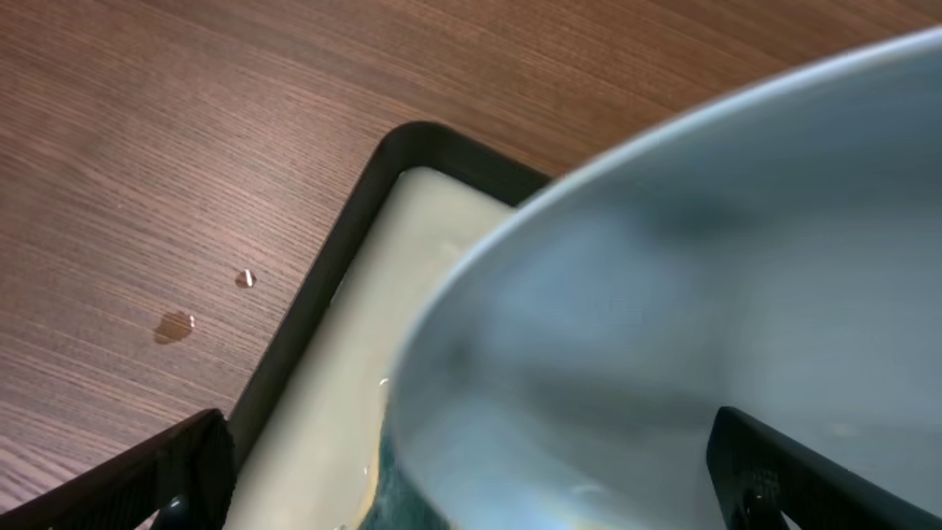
### To center the gripper on the small stain seen at (178, 323), go left or right?
I'm going with left.

### Distance the end effector must still advance to draw even with the small stain seen at (178, 323)?
13.5 cm forward.

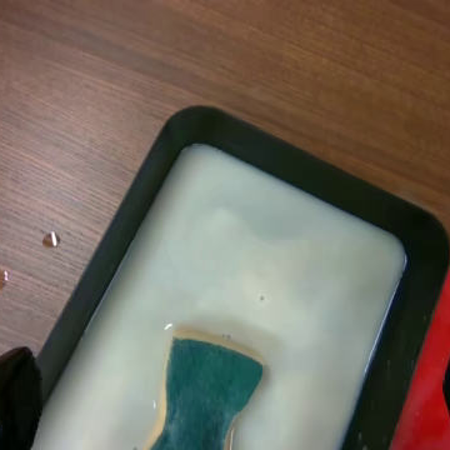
### To center the gripper on the green-topped sponge seen at (213, 374), go left or right?
I'm going with left.

### Distance the end effector must still advance to draw even with the green-topped sponge seen at (213, 374)?
11.0 cm forward.

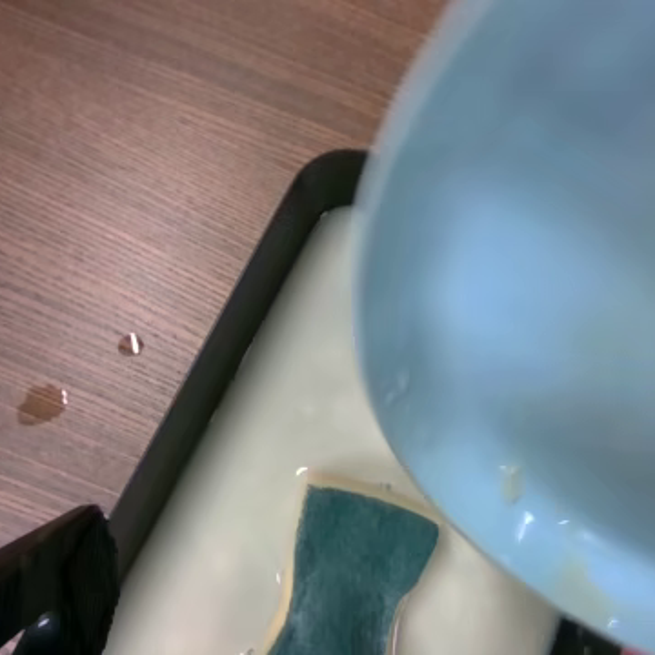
### To center the gripper on the small stain seen at (48, 399), go left or right?
I'm going with left.

### Distance the end effector must still advance to draw even with the green sponge seen at (366, 535)?
11.3 cm forward.

